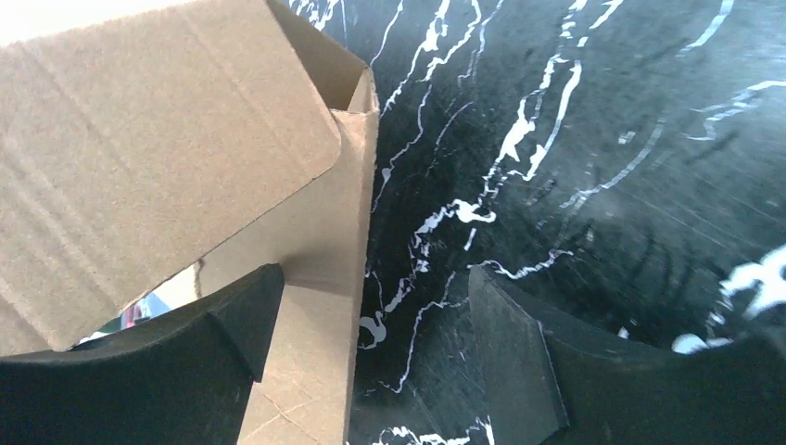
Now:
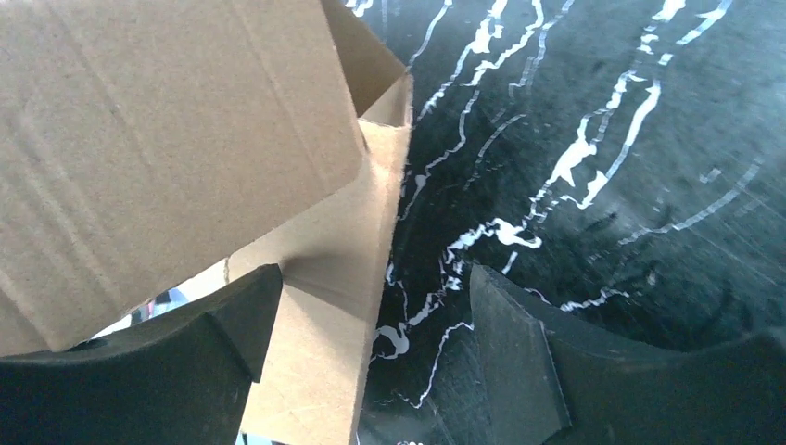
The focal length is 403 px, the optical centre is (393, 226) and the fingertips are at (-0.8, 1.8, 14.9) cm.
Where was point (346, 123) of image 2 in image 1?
[316, 113]
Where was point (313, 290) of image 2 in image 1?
[301, 285]
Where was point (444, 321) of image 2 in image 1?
[417, 303]
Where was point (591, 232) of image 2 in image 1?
[537, 200]
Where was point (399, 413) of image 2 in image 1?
[382, 402]
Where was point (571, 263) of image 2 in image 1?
[522, 231]
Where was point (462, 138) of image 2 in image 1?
[420, 129]
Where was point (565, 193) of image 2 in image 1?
[512, 168]
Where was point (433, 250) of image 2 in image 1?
[402, 237]
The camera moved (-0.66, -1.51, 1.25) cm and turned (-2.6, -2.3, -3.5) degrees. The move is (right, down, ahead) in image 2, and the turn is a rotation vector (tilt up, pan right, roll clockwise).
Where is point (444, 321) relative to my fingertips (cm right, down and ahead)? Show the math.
In image 1: (417, 303)
Lens distortion: small
With the camera's turn undone = (417, 303) rotated by (2.6, 2.3, 3.5) degrees = (429, 286)
Disparity in y = 286 − 321 = -35 px
Pixels from centre = 286 − 226 = 60 px
Depth = (focal length × move down − pixels from centre × move ahead) / disparity = (403 × (-1.51) − 60 × 1.25) / (-35) = (-608.53 − 75) / (-35) = -683.53 / (-35) = 19.5 cm
Right of the camera = (x − centre x) × depth / focal length = (444 − 393) × 19.5 / 403 = 2.5 cm
Down from the camera = (y − centre y) × depth / focal length = (321 − 226) × 19.5 / 403 = 4.6 cm
Offset = (right, down, depth) − fingertips = (2.5, 4.6, 19.5) − (-0.8, 1.8, 14.9) = (3.3, 2.8, 4.6) cm
Would the fingertips close on that exact spot? no
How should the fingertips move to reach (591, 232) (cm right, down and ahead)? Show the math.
In image 1: (537, 200)
Lens distortion: small
With the camera's turn undone = (537, 200) rotated by (2.6, 2.3, 3.5) degrees = (558, 191)
Disparity in y = 191 − 232 = -41 px
Pixels from centre = 191 − 226 = -35 px
Depth = (focal length × move down − pixels from centre × move ahead) / disparity = (403 × (-1.51) − (-35) × 1.25) / (-41) = (-608.53 − (-43.75)) / (-41) = -564.78 / (-41) = 13.8 cm
Right of the camera = (x − centre x) × depth / focal length = (591 − 393) × 13.8 / 403 = 6.8 cm
Down from the camera = (y − centre y) × depth / focal length = (232 − 226) × 13.8 / 403 = 0.2 cm
Offset = (right, down, depth) − fingertips = (6.8, 0.2, 13.8) − (-0.8, 1.8, 14.9) = (7.6, -1.6, -1.1) cm
Would the fingertips close on that exact spot? no
